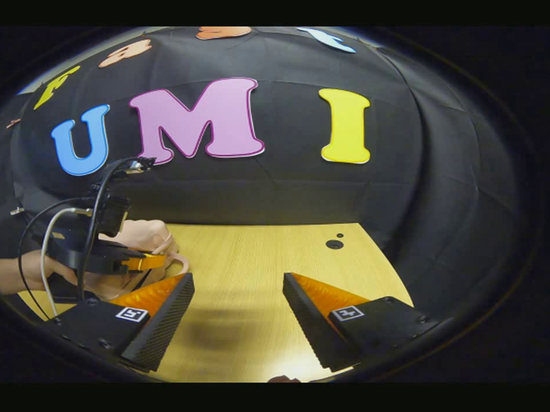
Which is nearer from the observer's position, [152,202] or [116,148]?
[116,148]

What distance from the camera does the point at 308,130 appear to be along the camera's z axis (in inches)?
15.89

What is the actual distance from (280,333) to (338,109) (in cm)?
59.1

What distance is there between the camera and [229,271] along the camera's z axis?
389mm

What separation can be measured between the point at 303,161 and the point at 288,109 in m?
0.166

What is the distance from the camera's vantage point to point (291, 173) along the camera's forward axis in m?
0.478

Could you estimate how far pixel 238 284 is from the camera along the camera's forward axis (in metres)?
0.350

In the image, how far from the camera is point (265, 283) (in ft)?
1.189

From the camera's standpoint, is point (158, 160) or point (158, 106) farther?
point (158, 160)

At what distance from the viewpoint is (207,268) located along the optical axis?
1.278ft

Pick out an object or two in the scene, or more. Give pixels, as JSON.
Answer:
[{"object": "suitcase", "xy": [140, 233]}]

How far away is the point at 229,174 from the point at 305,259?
1.066 ft

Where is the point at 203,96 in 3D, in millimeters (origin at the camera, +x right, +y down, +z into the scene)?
(-148, -309, 313)

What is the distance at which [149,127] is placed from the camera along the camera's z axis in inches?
12.96

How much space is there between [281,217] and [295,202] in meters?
0.076

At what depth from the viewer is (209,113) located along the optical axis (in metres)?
0.345

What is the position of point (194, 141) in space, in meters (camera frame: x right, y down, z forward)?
(-0.193, -0.191, 0.385)

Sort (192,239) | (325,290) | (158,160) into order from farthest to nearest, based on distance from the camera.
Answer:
(192,239)
(158,160)
(325,290)
